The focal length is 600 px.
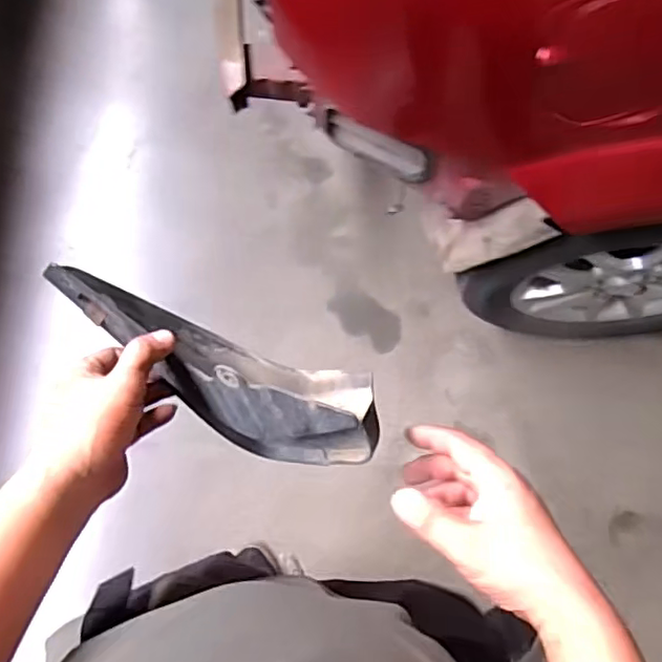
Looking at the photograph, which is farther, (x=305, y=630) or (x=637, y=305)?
(x=637, y=305)

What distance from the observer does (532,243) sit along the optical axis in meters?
0.896

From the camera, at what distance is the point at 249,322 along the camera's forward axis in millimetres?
1583

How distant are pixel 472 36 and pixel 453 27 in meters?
0.035

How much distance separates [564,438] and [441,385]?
0.298 metres

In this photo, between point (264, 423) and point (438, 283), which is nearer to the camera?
point (264, 423)

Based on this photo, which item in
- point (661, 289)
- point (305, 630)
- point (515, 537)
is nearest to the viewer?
point (305, 630)

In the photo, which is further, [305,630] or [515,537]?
[515,537]

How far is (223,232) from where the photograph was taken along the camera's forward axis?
1.745 m

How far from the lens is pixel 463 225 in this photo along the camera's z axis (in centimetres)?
105.3

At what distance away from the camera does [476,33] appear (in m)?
0.959

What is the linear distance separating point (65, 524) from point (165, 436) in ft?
3.452

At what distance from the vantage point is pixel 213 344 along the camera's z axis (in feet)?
1.733

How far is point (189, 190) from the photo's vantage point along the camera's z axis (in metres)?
1.751

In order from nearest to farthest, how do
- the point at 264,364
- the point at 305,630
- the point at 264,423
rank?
1. the point at 305,630
2. the point at 264,423
3. the point at 264,364

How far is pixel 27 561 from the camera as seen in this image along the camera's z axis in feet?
1.247

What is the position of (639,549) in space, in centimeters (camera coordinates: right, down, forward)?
(64.7, 45.7, 125.5)

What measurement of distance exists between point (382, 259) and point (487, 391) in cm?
40.1

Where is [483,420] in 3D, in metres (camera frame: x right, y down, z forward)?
(0.351, 0.205, 1.382)

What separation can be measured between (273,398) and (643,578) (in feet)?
3.782

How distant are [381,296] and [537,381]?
420 mm

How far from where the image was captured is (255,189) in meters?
1.709

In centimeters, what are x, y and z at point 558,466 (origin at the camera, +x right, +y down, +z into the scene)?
(50.4, 29.9, 132.7)
